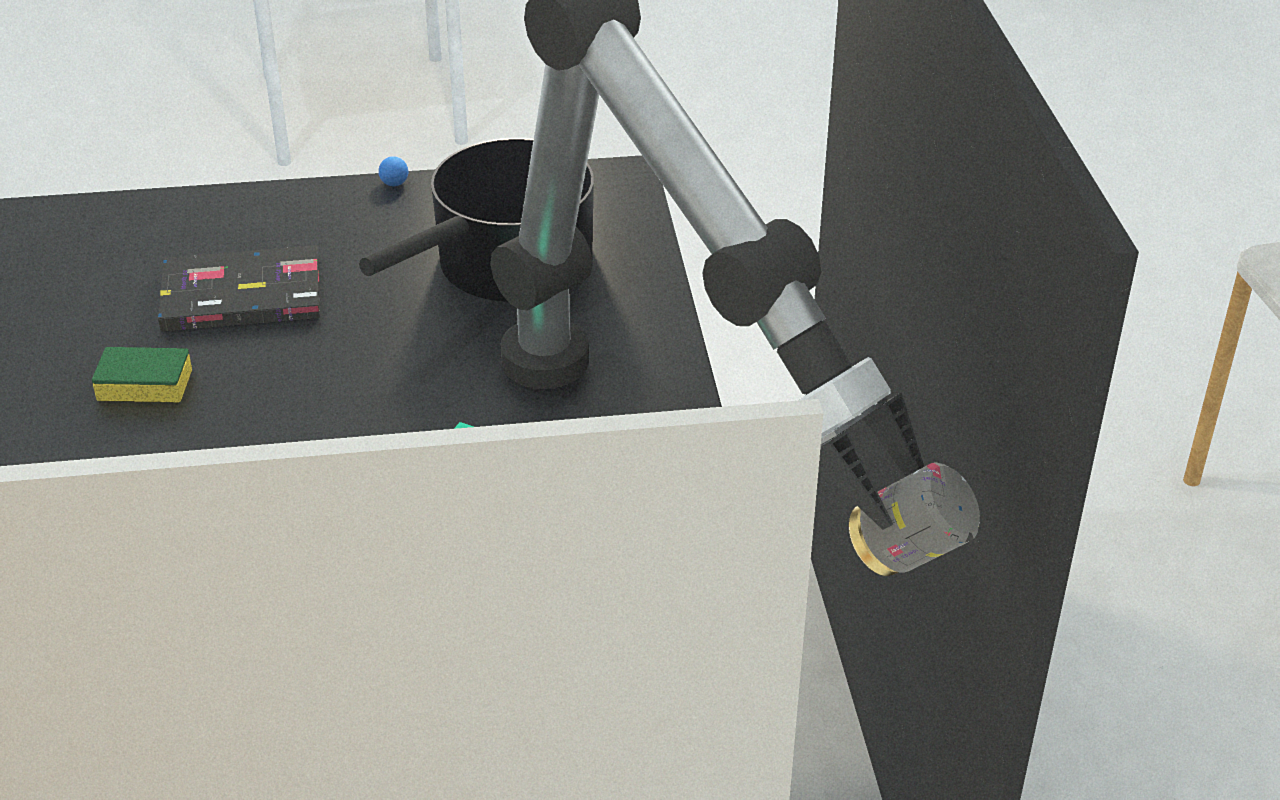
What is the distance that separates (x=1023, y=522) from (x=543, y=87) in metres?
0.649

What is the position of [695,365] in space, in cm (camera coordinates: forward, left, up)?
(209.7, -6.5, 4.1)

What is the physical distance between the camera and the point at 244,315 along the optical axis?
214.9cm

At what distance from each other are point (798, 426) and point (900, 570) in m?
0.252

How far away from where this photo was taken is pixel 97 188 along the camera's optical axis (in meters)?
3.715

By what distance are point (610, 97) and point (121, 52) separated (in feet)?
9.065

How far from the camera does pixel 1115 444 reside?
10.132 ft

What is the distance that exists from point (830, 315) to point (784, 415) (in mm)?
1059

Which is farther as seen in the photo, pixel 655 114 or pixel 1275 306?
pixel 1275 306

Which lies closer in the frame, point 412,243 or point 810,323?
point 810,323

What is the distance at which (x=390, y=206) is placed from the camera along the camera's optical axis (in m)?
2.360

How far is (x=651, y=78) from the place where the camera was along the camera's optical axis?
172.4cm

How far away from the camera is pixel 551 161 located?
1.858 meters

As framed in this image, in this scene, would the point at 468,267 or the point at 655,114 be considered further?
the point at 468,267

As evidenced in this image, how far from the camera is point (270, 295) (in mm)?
2171

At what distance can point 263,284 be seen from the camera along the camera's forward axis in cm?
218.9

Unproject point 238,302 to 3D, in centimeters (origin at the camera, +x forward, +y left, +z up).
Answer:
(216.0, 48.6, 11.8)
